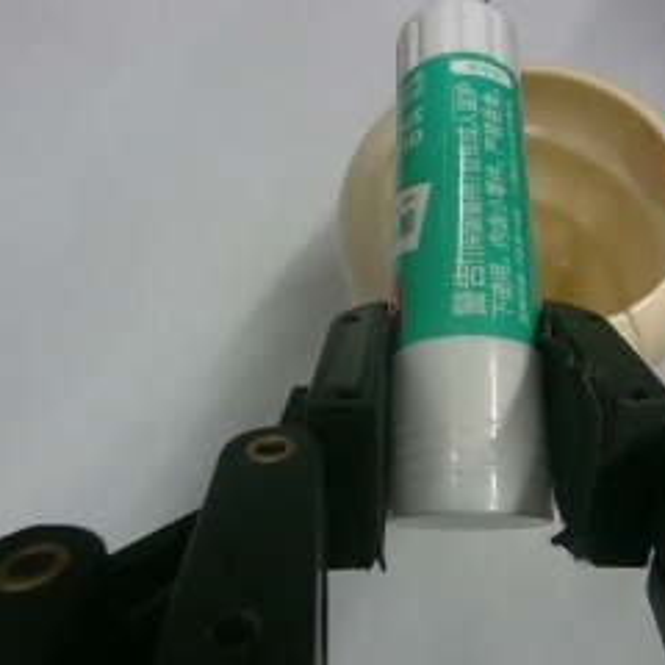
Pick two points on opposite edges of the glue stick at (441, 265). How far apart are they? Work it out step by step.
Physical size ≈ 2.3 cm
Endpoints: (393, 268), (532, 261)
Size in pixels = √((532 - 393)² + (268 - 261)²) = 139 px
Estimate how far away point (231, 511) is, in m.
0.06
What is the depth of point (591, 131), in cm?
18.3
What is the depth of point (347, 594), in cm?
21.0
